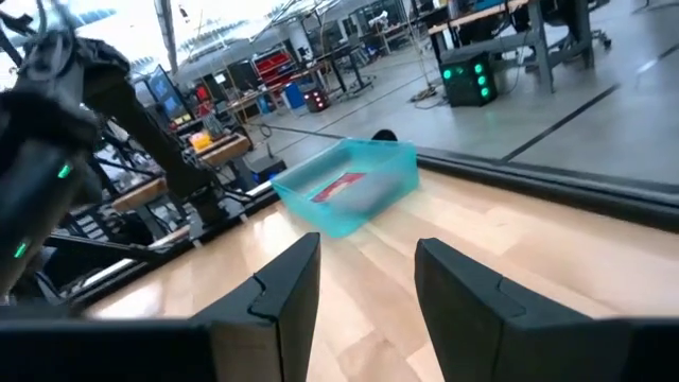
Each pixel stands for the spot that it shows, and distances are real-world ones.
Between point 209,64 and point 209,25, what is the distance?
1.724ft

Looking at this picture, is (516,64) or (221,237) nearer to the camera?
(221,237)

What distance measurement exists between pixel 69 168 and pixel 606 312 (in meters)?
0.404

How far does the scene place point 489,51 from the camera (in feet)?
10.612

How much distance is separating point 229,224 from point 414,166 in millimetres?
409

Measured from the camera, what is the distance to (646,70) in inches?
102.44

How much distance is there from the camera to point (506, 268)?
325mm

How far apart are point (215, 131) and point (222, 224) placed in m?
1.900

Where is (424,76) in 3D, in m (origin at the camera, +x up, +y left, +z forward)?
(1.697, -1.323, 5.247)

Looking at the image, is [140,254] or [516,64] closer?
[140,254]

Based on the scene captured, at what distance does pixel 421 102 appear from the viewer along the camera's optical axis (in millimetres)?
4479

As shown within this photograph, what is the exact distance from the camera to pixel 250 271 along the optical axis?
1.732 feet

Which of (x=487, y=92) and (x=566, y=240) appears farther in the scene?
(x=487, y=92)

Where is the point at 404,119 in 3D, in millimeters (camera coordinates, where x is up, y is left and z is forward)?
(816, -789, 4083)

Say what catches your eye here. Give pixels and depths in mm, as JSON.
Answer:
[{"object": "teal tray", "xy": [350, 186], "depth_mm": 491}]

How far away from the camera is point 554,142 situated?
2225mm

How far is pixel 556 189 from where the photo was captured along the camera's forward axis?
0.377m

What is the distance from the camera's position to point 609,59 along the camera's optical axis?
3.097 m
